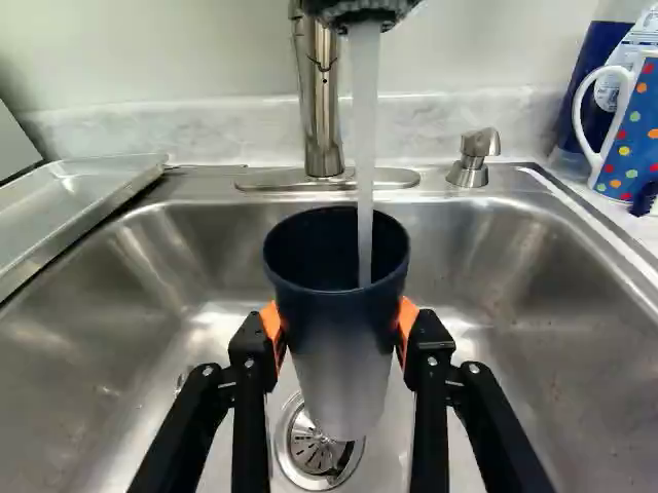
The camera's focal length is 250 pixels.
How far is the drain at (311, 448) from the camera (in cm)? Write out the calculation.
Physical size ≈ 10.4 cm
Edge pixels: (278, 425), (349, 475)
Apparent size = √((349 - 278)² + (475 - 425)²) = 87 px
Depth = focal length × physical size / apparent size = 250 × 10.4 / 87 = 29.9 cm
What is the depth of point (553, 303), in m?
0.27
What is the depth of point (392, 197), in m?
0.32
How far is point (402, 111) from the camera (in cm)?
36.2
